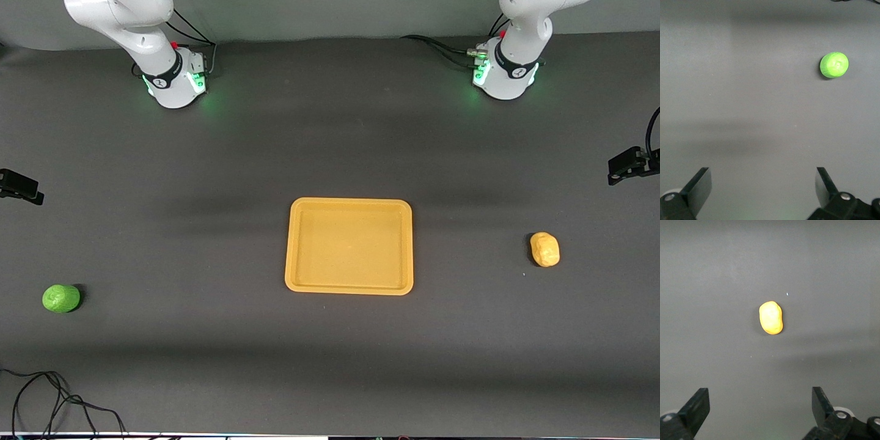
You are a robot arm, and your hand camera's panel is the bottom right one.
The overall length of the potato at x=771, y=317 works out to 9.3 cm.
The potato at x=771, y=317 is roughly 6.1 cm across.
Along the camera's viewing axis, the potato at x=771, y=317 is 47.7 cm out.
